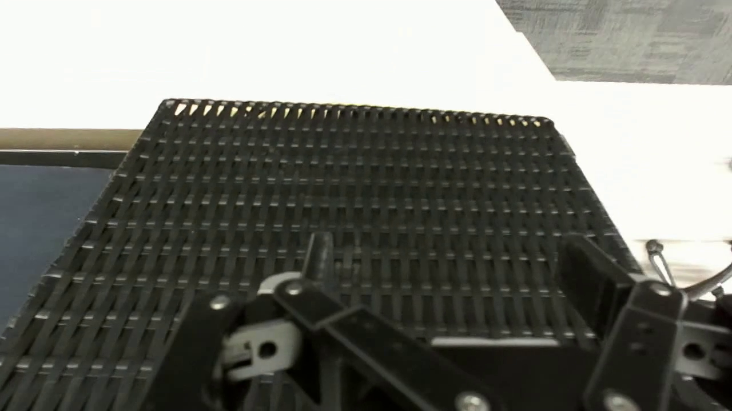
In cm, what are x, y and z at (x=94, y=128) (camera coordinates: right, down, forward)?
(-25.6, -7.4, 39.3)

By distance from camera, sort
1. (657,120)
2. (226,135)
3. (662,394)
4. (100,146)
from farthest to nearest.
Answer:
(657,120)
(100,146)
(226,135)
(662,394)

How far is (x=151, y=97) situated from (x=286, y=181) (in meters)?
0.236

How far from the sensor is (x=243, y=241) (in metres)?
0.243

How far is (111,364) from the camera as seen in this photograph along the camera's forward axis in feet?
0.607

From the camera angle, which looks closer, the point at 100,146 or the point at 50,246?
the point at 50,246

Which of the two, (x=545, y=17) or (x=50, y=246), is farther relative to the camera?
(x=545, y=17)

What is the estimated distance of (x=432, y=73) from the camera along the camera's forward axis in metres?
0.476

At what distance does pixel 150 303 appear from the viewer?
0.686 feet

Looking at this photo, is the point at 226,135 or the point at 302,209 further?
the point at 226,135

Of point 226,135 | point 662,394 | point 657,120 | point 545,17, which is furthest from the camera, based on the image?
point 657,120

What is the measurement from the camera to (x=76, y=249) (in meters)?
0.231

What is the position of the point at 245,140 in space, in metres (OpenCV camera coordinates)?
(-0.092, -0.050, 0.316)

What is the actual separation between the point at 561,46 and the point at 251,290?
1322mm

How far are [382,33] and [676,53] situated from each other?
119.7 centimetres

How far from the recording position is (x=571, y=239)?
0.154m

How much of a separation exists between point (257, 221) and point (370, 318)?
0.174m

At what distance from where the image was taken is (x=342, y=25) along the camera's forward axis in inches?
21.94

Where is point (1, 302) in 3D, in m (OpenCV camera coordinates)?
(-0.243, 0.064, 0.278)

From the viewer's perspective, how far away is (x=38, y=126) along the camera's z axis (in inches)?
15.61

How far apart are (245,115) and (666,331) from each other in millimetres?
316

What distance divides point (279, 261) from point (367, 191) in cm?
8.0

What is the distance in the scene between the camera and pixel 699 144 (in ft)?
4.941
